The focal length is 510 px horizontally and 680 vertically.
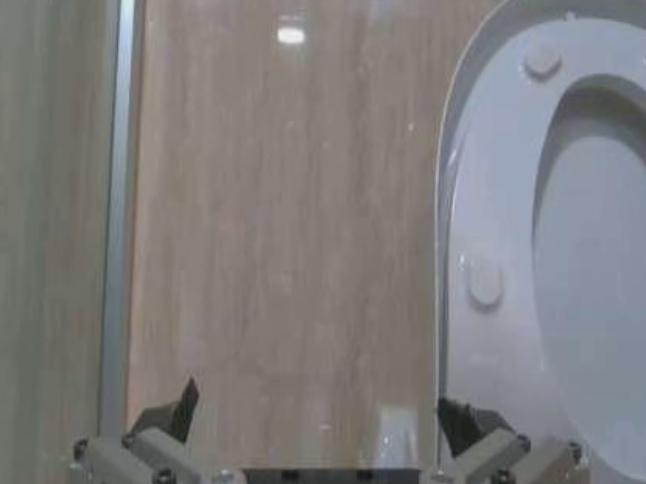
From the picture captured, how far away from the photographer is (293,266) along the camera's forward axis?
2.505 feet

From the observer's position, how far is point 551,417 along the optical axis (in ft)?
1.379

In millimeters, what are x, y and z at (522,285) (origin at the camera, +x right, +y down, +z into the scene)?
(176, 29, 458)

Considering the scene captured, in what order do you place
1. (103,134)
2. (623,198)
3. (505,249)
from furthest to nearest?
(103,134), (623,198), (505,249)

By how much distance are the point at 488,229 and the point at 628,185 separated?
0.198 meters

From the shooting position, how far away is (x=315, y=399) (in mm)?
741

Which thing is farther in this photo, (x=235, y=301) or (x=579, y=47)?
(x=235, y=301)

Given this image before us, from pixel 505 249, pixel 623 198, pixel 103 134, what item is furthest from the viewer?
pixel 103 134

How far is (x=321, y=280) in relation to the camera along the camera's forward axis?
0.765 metres

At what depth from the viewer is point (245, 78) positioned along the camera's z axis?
0.796 m

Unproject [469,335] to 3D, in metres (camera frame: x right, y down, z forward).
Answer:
(0.122, 0.059, 0.430)

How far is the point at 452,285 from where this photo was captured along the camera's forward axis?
0.443m

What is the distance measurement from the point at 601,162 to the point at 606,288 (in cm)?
10.5

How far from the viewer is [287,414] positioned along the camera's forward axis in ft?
2.407

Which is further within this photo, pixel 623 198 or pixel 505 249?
pixel 623 198

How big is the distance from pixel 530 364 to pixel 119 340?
55.7cm

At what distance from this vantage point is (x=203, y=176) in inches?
30.28

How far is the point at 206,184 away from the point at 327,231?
19.4 cm

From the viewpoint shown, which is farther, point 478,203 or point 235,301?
point 235,301

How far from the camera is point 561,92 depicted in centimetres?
54.4

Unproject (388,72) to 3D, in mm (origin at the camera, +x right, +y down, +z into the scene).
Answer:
(102, -204, 818)

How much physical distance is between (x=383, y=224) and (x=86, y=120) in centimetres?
44.5

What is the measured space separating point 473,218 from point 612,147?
8.08 inches
